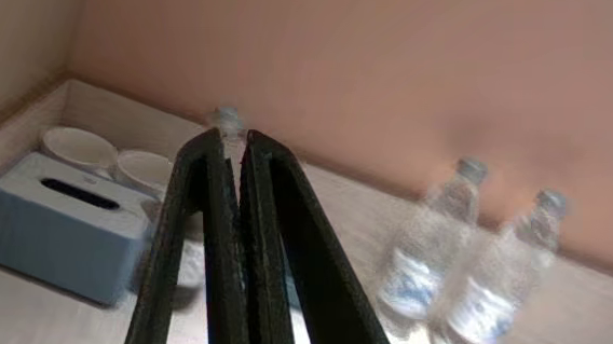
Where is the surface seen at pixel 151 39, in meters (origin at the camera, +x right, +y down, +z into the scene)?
(-0.186, -0.159, 0.819)

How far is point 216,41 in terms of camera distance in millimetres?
820

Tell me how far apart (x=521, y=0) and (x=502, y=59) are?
0.065 metres

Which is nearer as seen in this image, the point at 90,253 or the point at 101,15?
the point at 90,253

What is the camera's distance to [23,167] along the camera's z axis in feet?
2.330

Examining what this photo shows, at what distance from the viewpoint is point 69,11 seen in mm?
761

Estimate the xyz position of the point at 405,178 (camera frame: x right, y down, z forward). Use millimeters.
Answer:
(113, 8, 883)

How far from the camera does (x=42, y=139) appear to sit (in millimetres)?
775

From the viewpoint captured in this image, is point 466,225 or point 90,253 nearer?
point 90,253

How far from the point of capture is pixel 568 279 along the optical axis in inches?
35.40

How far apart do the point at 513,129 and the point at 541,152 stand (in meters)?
0.043

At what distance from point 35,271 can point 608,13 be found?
655mm

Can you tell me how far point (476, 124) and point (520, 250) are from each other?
149mm

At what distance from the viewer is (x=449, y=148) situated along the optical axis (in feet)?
2.843

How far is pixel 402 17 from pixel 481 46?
93mm

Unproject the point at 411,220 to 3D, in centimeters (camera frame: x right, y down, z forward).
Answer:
(11.6, 5.7, 85.1)

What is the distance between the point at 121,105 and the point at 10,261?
246 millimetres

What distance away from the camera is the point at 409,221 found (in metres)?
0.856

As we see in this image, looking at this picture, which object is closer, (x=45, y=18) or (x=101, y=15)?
(x=45, y=18)

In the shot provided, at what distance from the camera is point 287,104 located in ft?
2.788

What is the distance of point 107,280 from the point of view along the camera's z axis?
68.6cm
